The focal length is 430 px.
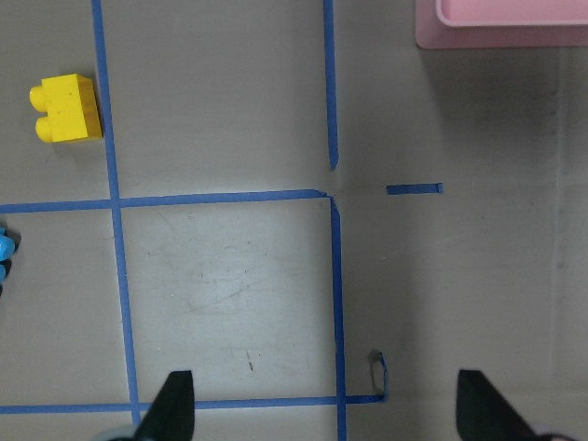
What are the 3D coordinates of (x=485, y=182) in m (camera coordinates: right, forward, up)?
(0.205, 0.461, 0.041)

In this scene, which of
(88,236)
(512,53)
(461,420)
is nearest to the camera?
(461,420)

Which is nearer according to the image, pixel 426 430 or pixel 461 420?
pixel 461 420

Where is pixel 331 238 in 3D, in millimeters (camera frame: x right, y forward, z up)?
(41, 472, -19)

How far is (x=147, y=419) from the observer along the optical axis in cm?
11.3

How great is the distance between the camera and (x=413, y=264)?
0.474m

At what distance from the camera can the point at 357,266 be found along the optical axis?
476mm

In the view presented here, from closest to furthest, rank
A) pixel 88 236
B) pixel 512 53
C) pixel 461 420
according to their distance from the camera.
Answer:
pixel 461 420 < pixel 512 53 < pixel 88 236

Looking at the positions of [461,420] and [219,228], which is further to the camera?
[219,228]

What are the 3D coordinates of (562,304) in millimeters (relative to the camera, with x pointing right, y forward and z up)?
(297, 476, -93)

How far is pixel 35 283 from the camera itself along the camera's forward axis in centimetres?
48.5

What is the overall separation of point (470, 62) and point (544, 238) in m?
0.204

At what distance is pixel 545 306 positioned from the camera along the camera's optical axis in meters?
0.476

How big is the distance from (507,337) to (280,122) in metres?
0.346

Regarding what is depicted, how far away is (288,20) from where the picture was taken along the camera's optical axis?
446 mm

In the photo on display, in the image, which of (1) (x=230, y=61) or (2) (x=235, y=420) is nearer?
(1) (x=230, y=61)

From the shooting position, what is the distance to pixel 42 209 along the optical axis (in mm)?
474

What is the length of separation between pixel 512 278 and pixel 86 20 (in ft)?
1.743

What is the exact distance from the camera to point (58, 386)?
19.70 inches

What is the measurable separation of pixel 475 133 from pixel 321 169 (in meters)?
0.167

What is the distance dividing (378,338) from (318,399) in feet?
0.327

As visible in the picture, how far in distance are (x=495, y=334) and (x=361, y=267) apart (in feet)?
0.555

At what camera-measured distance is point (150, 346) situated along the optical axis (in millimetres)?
492
